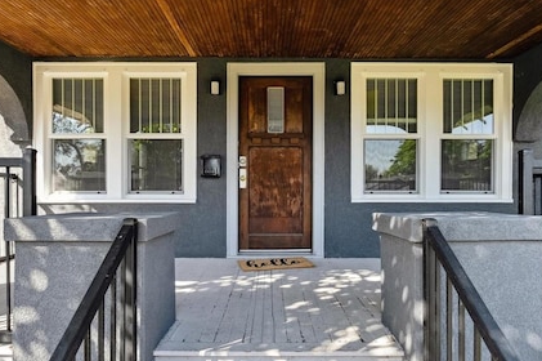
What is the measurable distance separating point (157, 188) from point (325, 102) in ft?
7.76

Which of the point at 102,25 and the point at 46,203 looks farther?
the point at 46,203

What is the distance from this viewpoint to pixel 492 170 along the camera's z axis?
5270 millimetres

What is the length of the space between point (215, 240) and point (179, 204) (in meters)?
0.64

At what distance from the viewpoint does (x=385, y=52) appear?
4.95 meters

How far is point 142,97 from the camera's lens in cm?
526

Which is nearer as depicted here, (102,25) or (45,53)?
(102,25)

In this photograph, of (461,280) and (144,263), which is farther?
(144,263)

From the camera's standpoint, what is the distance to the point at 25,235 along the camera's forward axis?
2.12 meters

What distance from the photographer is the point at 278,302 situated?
3293mm

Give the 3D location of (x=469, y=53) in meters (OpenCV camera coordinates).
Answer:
(2.36, -1.51, 4.97)

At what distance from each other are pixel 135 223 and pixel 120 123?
335 centimetres

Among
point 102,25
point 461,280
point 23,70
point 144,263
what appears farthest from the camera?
point 23,70

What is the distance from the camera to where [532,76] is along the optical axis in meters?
4.79

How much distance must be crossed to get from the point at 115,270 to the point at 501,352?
1.59 meters

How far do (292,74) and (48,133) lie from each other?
10.3 ft

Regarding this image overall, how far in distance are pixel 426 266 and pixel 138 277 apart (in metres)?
1.49

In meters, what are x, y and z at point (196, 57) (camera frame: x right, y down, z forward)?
(-0.92, -1.52, 5.15)

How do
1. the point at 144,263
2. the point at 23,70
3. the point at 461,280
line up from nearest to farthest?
1. the point at 461,280
2. the point at 144,263
3. the point at 23,70

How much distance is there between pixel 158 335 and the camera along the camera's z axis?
7.98 ft

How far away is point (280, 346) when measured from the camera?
7.85 feet

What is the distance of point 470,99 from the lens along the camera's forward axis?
527 centimetres

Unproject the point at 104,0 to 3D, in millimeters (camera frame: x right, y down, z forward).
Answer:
(-1419, -1531, 3573)
